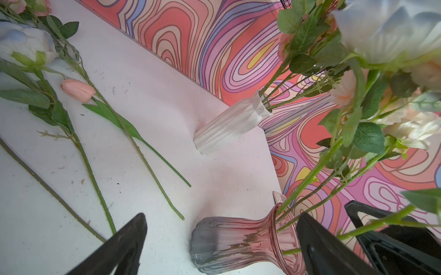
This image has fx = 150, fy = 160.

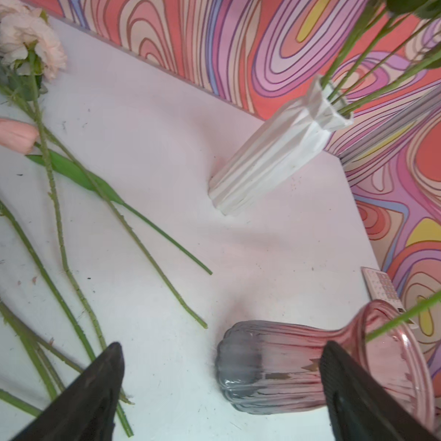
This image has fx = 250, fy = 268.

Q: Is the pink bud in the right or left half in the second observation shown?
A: left
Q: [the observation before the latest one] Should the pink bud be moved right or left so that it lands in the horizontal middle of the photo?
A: right
